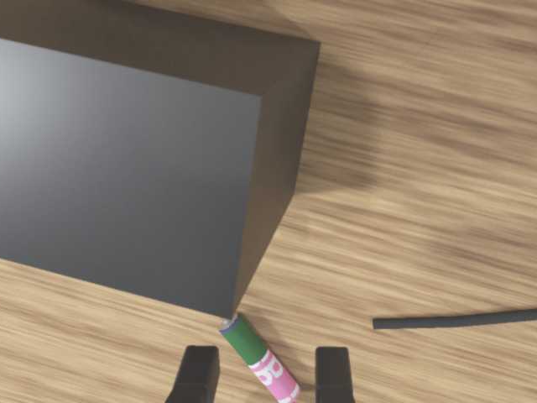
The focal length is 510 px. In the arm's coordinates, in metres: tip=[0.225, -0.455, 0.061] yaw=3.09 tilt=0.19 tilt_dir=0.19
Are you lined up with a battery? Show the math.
Battery: pixel (259, 358)
Spot straight below the gripper: (304, 256)
Error right in the image: about -0.017 m
Error up in the image: about -0.045 m
Image right, in the arm's axes = (cos(yaw), sin(yaw)) = (cos(3.09), sin(3.09)) = (-0.999, 0.052)
Image up, in the arm's axes = (-sin(yaw), cos(yaw)) = (-0.052, -0.999)
Move = error right * image right + error up * image up = -0.017 * (-0.999, 0.052) + (-0.045) * (-0.052, -0.999) = (0.019, 0.044) m
New position = tip + move = (0.225, -0.455) + (0.019, 0.044) = (0.244, -0.411) m
Length of the move = sqrt(0.019^2 + 0.044^2) = 0.048 m
Lined up (within 0.02 m)? 0.048 >= 0.02, so no
